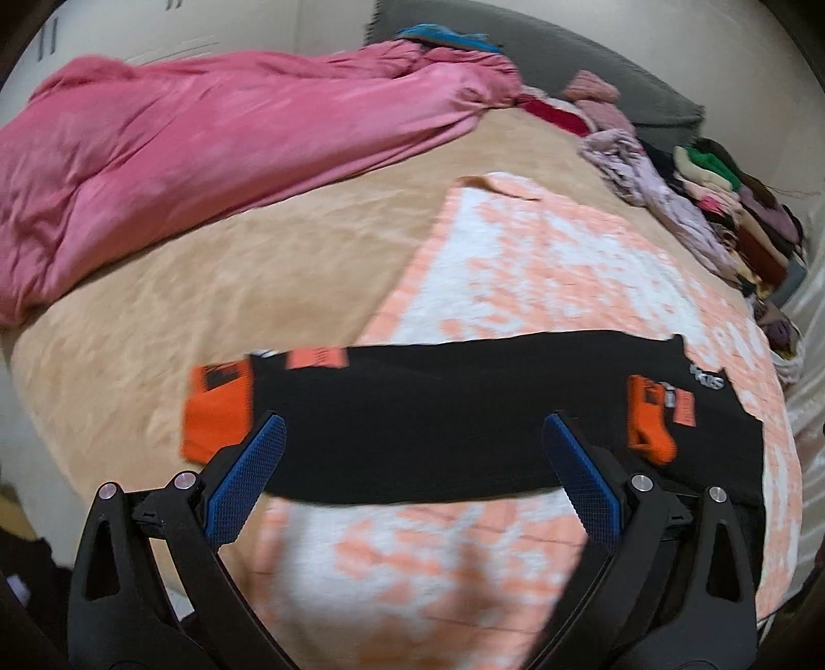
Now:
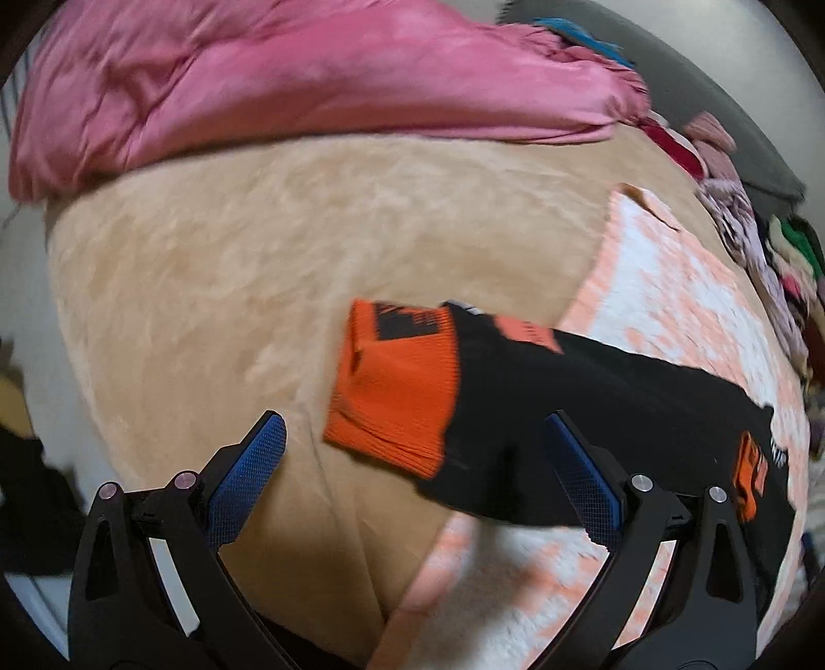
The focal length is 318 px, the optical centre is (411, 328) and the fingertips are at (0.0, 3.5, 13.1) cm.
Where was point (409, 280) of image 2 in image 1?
[233, 342]
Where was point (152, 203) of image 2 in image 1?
[75, 324]
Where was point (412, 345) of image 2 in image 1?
[221, 390]
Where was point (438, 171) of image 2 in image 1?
[264, 238]
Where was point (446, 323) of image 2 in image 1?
[244, 369]
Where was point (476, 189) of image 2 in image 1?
[294, 244]
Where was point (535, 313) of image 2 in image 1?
[335, 338]
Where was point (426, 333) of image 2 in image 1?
[231, 380]
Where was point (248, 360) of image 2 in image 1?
[146, 422]
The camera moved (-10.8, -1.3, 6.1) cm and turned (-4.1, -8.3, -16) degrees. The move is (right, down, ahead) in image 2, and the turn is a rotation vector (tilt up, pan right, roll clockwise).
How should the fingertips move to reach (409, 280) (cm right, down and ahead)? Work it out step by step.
Same point in image 1: (233, 342)
Lens distortion: too large to triangulate
Depth ≈ 19.8 cm
Right of the camera = (x - centre x) * depth / focal length = (409 - 411) * 19.8 / 318 = -0.1 cm
Down from the camera = (y - centre y) * depth / focal length = (280 - 328) * 19.8 / 318 = -3.0 cm
Offset = (right, down, depth) - fingertips = (-0.1, -3.0, 19.8) - (0.0, 3.5, 13.1) = (-0.1, -6.5, 6.7) cm
Would closing now pinch that exact spot? no
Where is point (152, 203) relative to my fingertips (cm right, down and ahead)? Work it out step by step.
Same point in image 1: (75, 324)
Lens distortion: too large to triangulate
Depth ≈ 18.7 cm
Right of the camera ≈ -22.1 cm
Down from the camera ≈ -10.7 cm
Offset = (right, down, depth) - fingertips = (-22.1, -10.7, 18.7) - (0.0, 3.5, 13.1) = (-22.1, -14.2, 5.6) cm
Would closing now pinch that exact spot? no
